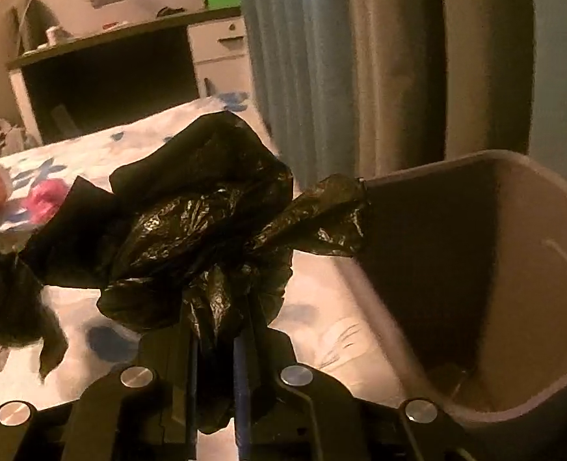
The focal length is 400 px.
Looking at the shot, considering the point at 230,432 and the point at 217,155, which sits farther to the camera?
the point at 230,432

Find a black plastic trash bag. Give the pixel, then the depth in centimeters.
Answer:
(188, 219), 11.4 centimeters

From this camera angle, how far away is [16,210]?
17.48 inches

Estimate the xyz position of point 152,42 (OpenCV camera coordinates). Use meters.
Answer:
(-0.509, -0.757, 1.430)

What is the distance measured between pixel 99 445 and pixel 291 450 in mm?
36

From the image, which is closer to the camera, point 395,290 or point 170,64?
point 395,290

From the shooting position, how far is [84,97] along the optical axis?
1.594 m

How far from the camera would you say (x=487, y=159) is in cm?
36.5

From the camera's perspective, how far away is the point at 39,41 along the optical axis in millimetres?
1499

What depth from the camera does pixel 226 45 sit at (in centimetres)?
136.4

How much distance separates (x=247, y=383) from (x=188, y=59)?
1571 millimetres

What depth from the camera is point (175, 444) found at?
0.068 meters

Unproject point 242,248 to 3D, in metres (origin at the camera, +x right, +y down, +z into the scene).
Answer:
(-0.012, 0.005, 0.117)

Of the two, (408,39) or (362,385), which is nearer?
(362,385)

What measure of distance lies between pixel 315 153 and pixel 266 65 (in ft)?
1.523

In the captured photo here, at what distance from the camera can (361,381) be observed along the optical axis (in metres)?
0.217

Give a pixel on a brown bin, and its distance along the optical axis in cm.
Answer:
(540, 297), 35.0 cm

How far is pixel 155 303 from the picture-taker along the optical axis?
114 millimetres

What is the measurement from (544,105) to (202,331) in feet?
1.228
